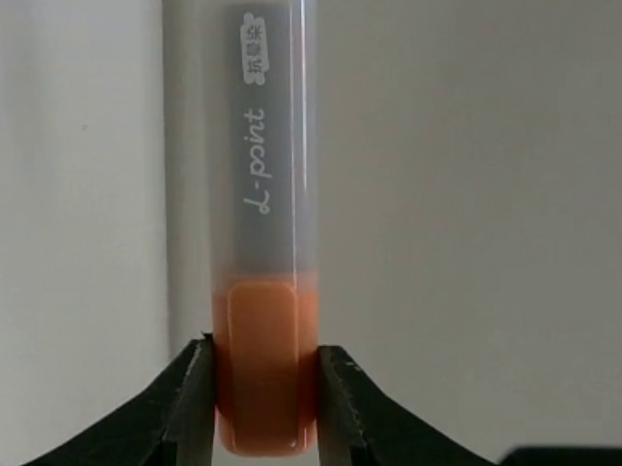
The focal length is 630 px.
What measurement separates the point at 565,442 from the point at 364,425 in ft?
1.532

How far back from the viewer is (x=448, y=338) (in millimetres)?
500

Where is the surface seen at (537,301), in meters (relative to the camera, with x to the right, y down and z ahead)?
(0.157, 0.048, 0.449)

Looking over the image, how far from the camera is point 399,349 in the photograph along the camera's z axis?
52.8 cm

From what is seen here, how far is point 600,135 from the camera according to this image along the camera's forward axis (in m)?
0.379

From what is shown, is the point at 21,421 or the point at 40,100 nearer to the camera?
the point at 40,100

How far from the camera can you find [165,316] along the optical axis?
624 millimetres

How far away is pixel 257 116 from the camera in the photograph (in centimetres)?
12.7

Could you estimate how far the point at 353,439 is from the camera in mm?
84

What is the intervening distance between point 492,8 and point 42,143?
0.916ft

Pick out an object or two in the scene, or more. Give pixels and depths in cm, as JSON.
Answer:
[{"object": "orange highlighter", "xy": [265, 186], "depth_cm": 13.0}]

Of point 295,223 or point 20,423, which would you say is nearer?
point 295,223

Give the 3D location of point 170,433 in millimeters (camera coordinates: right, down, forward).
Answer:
(-20, 28, 86)

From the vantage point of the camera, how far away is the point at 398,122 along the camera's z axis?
1.411ft

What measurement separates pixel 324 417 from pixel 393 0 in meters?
0.331

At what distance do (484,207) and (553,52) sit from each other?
10.8 cm

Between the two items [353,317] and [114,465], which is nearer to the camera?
[114,465]

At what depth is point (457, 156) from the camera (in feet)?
1.389
